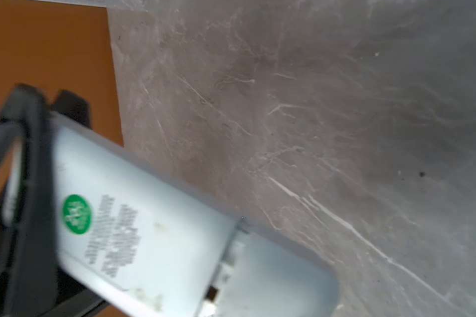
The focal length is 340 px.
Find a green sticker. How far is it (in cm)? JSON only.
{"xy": [76, 211], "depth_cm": 13.0}
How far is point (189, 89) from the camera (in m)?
0.346
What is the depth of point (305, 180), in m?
0.207
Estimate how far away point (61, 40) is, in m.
0.629
